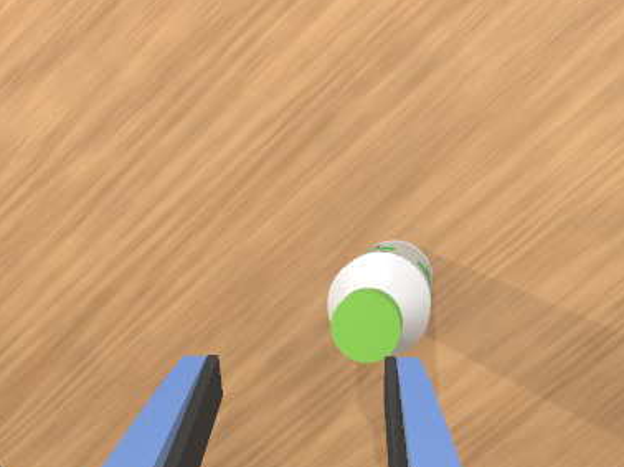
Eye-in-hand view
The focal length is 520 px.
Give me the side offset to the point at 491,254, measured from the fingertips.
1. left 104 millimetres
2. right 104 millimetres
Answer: 2
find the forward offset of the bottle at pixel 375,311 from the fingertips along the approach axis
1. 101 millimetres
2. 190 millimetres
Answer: 1
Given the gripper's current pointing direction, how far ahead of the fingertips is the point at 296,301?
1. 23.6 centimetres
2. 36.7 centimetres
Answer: 1
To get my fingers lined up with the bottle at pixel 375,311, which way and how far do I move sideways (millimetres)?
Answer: Right 20 millimetres.
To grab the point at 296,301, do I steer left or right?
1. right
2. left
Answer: 2
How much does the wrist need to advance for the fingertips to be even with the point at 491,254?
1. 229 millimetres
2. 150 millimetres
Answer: 1
